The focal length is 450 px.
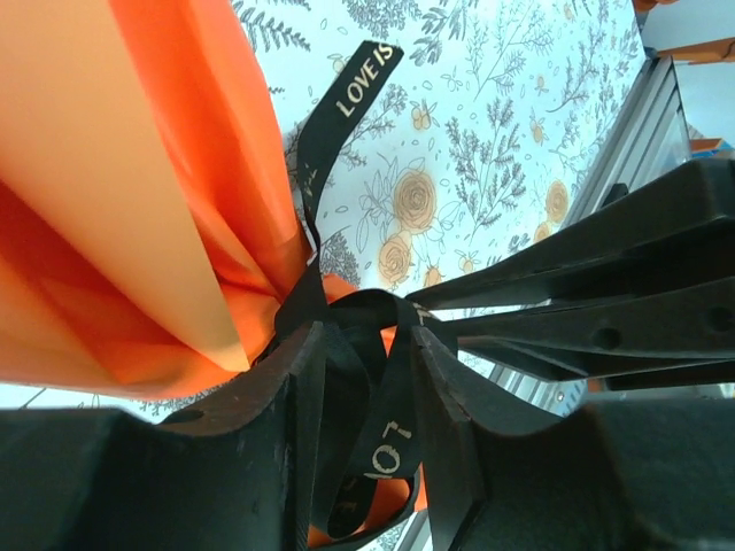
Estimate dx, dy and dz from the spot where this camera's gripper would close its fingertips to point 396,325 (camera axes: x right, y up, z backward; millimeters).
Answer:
(11, 1, -11)

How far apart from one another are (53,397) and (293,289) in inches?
4.04

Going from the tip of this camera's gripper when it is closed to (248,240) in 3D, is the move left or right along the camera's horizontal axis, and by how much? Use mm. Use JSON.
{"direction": "left", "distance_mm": 45}

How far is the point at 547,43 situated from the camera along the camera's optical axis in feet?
1.22

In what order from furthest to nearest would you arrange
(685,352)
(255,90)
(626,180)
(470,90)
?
(626,180)
(470,90)
(255,90)
(685,352)

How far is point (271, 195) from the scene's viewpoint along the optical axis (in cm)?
16.5

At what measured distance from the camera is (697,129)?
0.60 metres

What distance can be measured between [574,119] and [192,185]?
37.8 cm

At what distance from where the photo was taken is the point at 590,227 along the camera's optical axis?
16.0 centimetres

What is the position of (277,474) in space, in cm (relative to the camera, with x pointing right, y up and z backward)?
(-1.5, -3.6, -8.0)

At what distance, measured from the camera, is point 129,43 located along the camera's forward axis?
5.01 inches

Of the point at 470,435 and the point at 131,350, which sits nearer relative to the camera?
the point at 470,435

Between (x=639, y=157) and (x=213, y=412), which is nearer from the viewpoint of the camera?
(x=213, y=412)

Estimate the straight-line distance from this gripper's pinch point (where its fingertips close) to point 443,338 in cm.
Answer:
3.2

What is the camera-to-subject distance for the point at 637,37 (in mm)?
483

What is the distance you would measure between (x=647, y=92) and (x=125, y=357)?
0.60m

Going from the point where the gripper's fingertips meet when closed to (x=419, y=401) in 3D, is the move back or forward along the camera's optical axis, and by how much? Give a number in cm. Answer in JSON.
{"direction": "back", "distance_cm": 2.3}

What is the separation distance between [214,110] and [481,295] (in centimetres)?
12.1

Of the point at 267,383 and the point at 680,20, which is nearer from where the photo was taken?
the point at 267,383

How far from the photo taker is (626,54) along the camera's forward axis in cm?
47.0

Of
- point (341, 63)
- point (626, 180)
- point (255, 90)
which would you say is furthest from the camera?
point (626, 180)

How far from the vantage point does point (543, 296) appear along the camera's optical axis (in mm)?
192

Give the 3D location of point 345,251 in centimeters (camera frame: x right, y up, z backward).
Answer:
(-1.0, 1.4, -25.6)

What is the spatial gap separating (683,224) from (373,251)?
0.530 ft

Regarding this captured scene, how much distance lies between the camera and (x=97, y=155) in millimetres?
99

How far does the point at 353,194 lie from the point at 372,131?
0.04 m

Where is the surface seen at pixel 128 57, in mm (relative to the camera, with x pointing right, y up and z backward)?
(-48, 44, -90)
